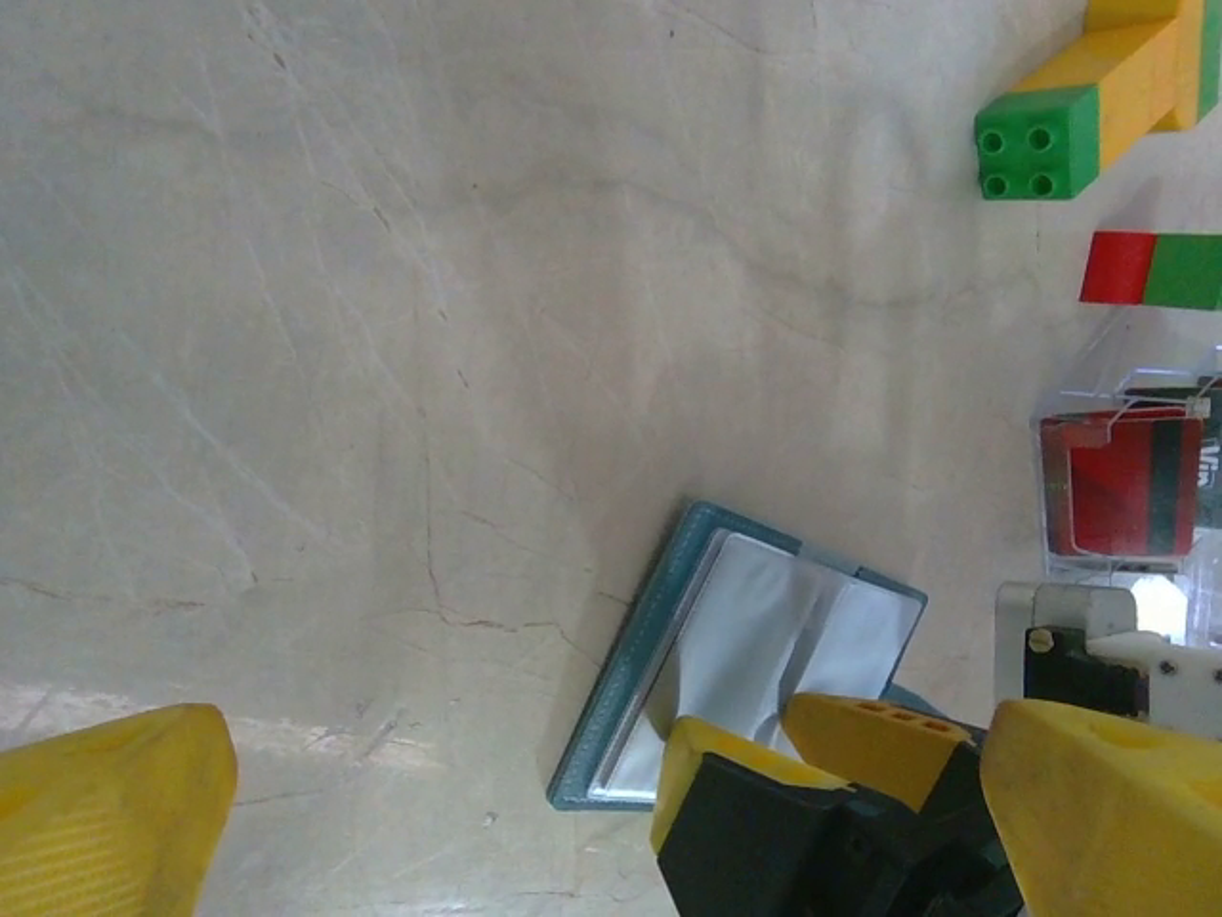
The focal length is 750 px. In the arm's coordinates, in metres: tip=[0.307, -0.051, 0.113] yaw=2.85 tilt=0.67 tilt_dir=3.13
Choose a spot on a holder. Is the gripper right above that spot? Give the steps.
Holder: at (659, 650)
Spot straight below the gripper: (341, 525)
Offset right in the picture ≈ 0.089 m
Offset up in the picture ≈ -0.059 m
Picture right, in the arm's axes = (cos(yaw), sin(yaw)) = (cos(2.85), sin(2.85)) = (-0.958, 0.287)
Picture up, in the arm's axes = (-sin(yaw), cos(yaw)) = (-0.287, -0.958)
Move = offset right × picture right + offset up × picture up = 0.089 × (-0.958, 0.287) + (-0.059) × (-0.287, -0.958) = (-0.068, 0.082) m
New position = tip + move = (0.307, -0.051) + (-0.068, 0.082) = (0.239, 0.031) m
Distance to move = √((-0.068)² + 0.082²) = 0.107 m
Lined up (within 0.02 m)? 0.107 ≥ 0.02, so no
